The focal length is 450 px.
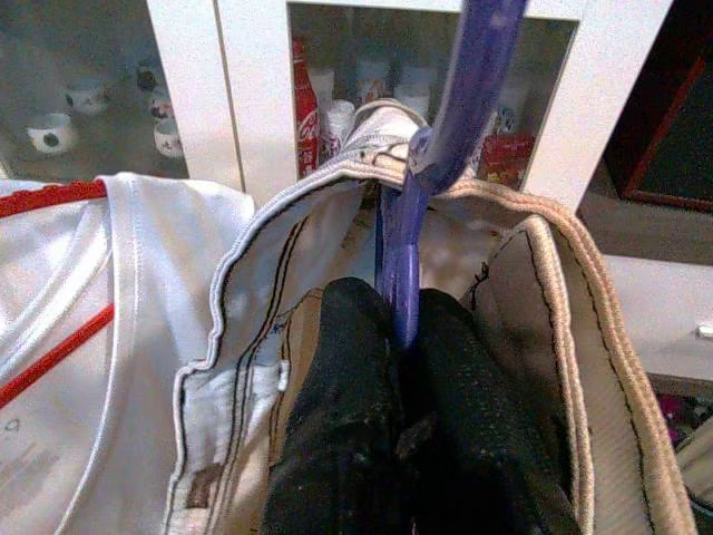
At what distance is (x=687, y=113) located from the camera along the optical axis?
0.455 metres

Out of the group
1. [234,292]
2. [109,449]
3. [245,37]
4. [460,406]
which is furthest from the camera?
[245,37]

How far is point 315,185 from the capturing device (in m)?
0.090

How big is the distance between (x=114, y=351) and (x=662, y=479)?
25.1cm

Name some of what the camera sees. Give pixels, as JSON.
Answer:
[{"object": "purple hanger", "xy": [401, 268]}]

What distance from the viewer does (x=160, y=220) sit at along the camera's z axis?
0.869 feet

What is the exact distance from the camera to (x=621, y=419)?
0.080 m

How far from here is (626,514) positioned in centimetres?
7.8

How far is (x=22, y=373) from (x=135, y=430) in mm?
64

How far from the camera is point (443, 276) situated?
11.5 cm

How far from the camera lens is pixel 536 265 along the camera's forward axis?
80mm

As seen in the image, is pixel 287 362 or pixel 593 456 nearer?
pixel 593 456

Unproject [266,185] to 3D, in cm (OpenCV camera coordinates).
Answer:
(-9.9, -8.2, 48.8)

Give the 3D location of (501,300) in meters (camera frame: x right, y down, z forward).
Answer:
(0.029, 0.008, 0.090)

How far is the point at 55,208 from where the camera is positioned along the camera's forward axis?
250 millimetres

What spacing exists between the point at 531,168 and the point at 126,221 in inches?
14.51

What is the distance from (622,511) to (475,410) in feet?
0.136

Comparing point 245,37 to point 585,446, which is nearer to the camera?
point 585,446
